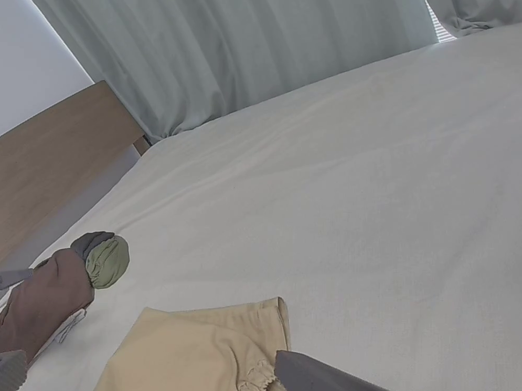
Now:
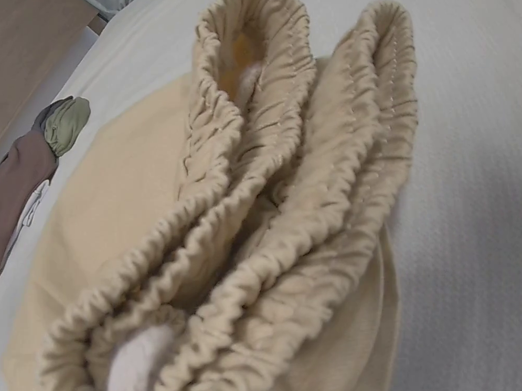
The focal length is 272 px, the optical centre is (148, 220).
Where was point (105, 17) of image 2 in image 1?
[149, 140]
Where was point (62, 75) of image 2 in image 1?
[101, 187]
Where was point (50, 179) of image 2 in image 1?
[85, 309]
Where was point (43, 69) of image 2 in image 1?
[86, 176]
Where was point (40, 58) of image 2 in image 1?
[86, 165]
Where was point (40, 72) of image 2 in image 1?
[83, 177]
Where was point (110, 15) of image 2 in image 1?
[153, 140]
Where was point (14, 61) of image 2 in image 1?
[64, 161]
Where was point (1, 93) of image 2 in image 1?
[45, 188]
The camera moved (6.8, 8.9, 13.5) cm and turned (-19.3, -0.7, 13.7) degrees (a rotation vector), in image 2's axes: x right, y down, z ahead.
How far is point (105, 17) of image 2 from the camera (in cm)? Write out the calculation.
In image 1: (149, 140)
Lens distortion: too large to triangulate
Depth by eye ≈ 117.1 cm
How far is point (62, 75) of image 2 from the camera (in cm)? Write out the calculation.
In image 1: (101, 187)
Lens distortion: too large to triangulate
Depth by eye ≈ 107.1 cm
